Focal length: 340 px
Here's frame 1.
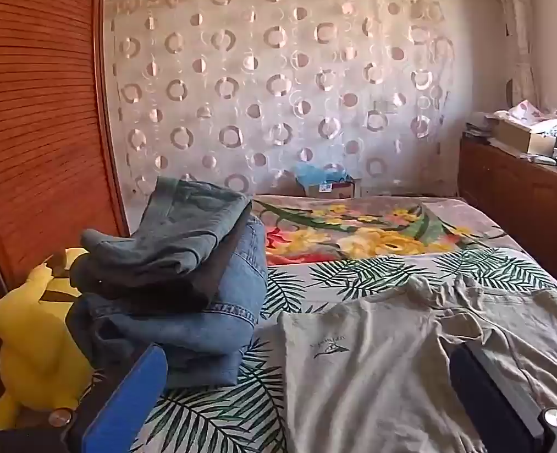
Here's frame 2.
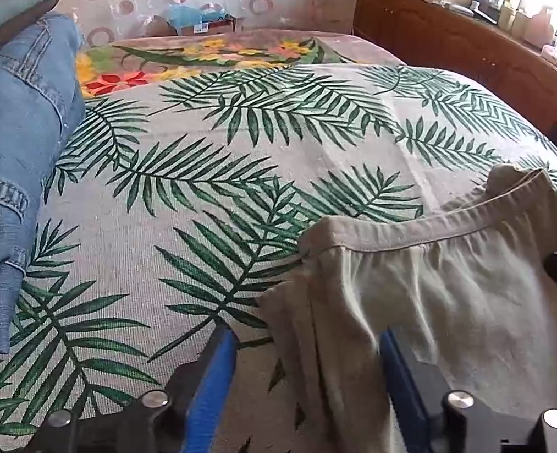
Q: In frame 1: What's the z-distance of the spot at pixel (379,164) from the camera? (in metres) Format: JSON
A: {"estimate_m": 2.2}
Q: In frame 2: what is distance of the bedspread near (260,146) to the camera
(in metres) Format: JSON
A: {"estimate_m": 0.2}
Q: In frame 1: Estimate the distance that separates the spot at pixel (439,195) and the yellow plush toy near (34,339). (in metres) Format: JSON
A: {"estimate_m": 2.4}
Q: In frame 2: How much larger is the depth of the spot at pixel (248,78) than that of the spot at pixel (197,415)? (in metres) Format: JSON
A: {"estimate_m": 0.2}
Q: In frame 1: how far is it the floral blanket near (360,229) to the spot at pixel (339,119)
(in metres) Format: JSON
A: {"estimate_m": 1.1}
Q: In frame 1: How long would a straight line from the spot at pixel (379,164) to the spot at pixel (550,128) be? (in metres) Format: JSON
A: {"estimate_m": 1.2}
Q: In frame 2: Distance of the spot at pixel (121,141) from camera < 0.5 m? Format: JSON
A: {"estimate": true}
